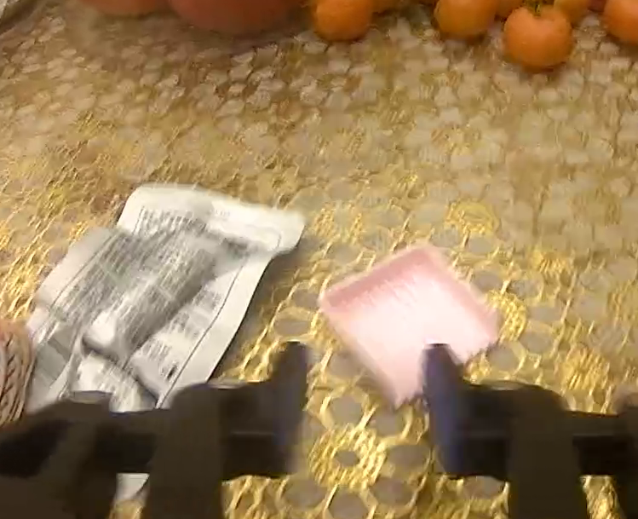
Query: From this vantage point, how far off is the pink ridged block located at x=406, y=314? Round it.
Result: 8 inches
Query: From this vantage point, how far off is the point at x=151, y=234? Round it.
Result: 9 inches
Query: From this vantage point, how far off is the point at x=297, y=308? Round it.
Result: 8 inches
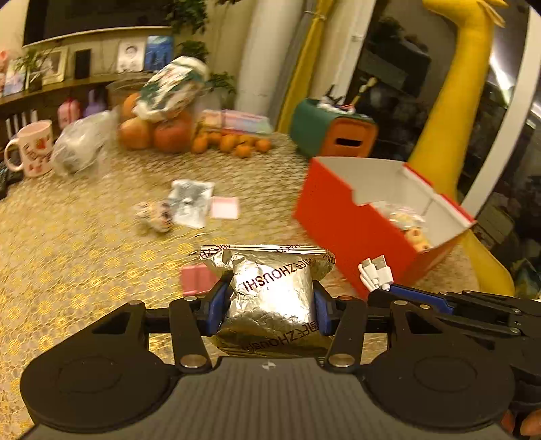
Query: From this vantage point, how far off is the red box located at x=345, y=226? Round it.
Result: 13 inches
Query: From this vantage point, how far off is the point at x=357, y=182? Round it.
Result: 18 inches
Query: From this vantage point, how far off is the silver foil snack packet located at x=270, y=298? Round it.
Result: 5 inches
